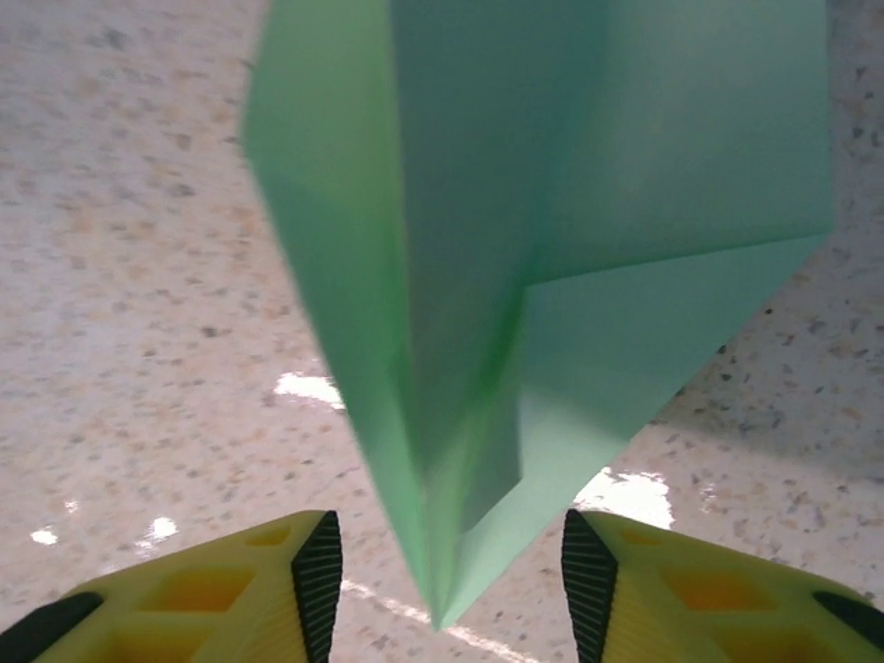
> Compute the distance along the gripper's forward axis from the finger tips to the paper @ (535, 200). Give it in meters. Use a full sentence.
The fingertips would draw level with the paper @ (535, 200) after a forward move of 0.036 m.
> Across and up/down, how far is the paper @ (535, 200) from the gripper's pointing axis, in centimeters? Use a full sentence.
To center the paper @ (535, 200) on the tool axis, the gripper moves 1.6 cm to the right and 5.0 cm up.
